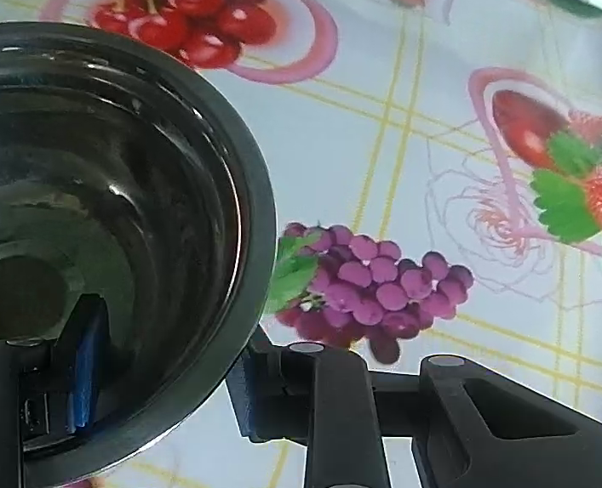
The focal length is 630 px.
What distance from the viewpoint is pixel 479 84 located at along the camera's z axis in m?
0.400

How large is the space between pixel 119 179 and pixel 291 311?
0.143 meters

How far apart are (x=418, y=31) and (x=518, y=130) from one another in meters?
0.104

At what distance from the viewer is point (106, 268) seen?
0.151 m

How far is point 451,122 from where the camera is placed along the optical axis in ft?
1.219

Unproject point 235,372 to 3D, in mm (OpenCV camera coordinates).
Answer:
(-11, 23, 111)

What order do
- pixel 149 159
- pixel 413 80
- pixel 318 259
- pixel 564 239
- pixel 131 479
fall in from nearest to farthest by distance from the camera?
pixel 149 159
pixel 131 479
pixel 318 259
pixel 564 239
pixel 413 80

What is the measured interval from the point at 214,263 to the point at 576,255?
0.274m

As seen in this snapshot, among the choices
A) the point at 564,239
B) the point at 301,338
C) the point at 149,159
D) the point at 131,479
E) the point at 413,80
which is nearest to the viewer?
the point at 149,159

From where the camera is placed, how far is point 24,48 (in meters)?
0.141

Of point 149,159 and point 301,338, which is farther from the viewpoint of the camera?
point 301,338

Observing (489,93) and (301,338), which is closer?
(301,338)

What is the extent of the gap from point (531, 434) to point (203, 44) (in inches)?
12.99

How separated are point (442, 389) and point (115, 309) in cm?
8.6

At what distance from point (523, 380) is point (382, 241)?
0.099m

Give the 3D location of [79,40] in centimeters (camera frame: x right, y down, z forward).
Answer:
(-5.2, -4.9, 14.1)

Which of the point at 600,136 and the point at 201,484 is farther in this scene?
the point at 600,136

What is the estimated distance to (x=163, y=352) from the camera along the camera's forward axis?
5.09 inches

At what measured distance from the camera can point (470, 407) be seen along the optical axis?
84mm

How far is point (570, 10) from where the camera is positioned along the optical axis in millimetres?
519

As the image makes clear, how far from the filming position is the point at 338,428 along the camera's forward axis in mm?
79

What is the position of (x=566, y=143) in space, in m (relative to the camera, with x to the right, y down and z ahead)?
(0.177, -0.060, 0.391)

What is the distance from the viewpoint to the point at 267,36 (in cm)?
37.6
